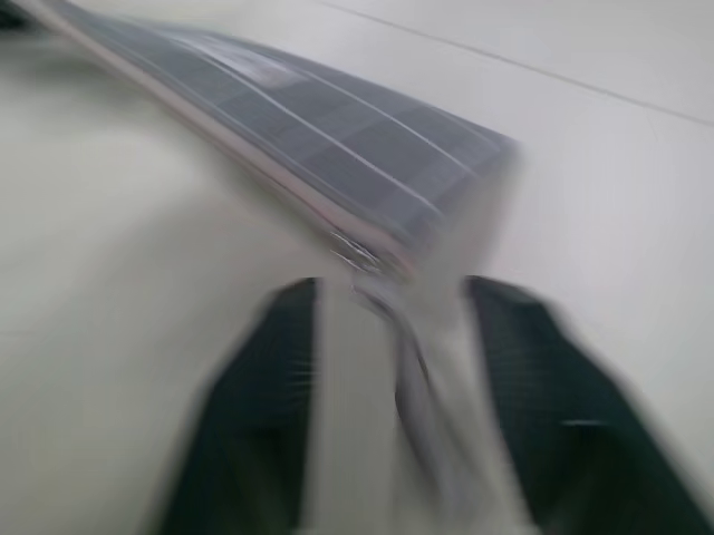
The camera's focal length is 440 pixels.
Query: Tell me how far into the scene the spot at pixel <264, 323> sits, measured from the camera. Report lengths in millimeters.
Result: 79 mm
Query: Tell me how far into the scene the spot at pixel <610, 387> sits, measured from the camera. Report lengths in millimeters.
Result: 68 mm
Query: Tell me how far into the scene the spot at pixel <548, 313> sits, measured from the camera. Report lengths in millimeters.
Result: 80 mm
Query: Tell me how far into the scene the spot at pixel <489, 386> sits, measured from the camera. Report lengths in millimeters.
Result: 86 mm
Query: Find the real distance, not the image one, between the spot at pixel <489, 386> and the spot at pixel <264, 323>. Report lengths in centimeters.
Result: 4.5 cm
